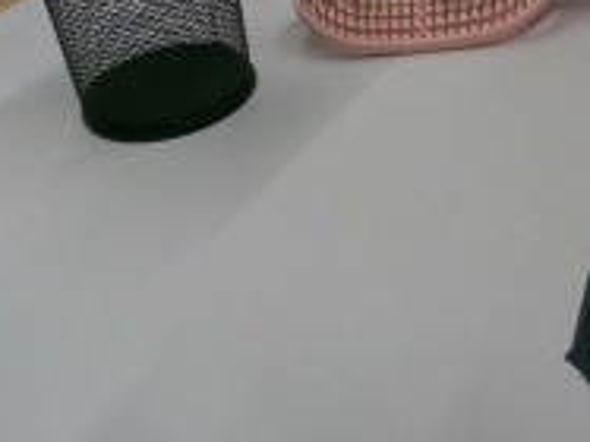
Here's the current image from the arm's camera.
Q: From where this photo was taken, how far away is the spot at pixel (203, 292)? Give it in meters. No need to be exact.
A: 0.21 m
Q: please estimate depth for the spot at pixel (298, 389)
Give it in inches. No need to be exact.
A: 7 in
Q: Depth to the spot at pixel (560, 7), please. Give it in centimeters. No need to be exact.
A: 34 cm
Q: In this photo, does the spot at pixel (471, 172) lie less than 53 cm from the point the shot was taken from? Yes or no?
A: yes
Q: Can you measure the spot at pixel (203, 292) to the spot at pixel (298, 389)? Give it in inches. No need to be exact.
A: 2 in
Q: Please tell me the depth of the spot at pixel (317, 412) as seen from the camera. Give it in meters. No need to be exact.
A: 0.17 m
